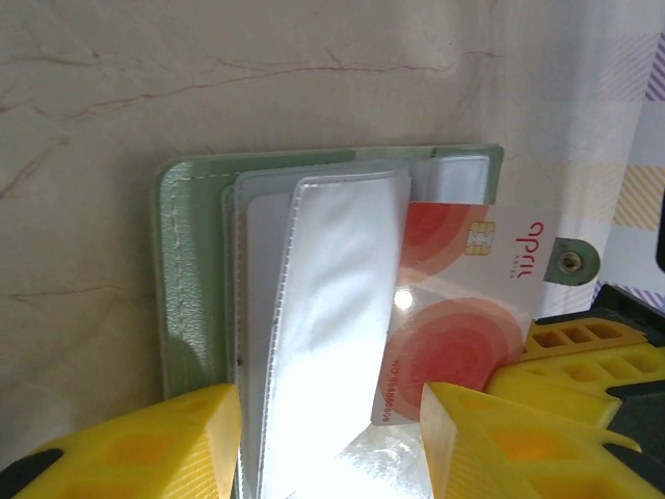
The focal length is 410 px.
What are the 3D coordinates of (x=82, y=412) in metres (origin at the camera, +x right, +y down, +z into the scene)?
(-0.047, 0.031, 0.078)

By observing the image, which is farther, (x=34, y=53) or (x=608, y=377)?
(x=608, y=377)

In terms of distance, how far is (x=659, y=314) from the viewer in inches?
6.86

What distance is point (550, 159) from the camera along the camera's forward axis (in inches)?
10.50

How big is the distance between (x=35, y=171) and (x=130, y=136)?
0.63 inches

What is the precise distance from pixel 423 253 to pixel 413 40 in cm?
6.7

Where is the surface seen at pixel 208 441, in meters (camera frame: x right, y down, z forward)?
(-0.021, 0.033, 0.070)

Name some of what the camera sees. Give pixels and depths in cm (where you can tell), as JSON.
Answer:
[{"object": "gold chip", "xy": [479, 238], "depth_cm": 12.9}, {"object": "round snap", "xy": [570, 257]}, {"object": "small bifold card holder", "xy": [192, 270], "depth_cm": 8.3}]

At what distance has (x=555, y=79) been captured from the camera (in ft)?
0.785

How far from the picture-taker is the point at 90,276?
0.073 m

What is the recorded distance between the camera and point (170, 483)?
5.5 centimetres

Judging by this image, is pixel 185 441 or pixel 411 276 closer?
pixel 185 441

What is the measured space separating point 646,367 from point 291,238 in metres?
0.141

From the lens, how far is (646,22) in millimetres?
407

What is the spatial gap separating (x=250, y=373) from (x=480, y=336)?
0.281 feet

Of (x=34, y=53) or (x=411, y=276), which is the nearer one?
(x=34, y=53)

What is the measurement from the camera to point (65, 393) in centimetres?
7.5

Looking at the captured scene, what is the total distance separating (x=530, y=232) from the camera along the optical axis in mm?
130
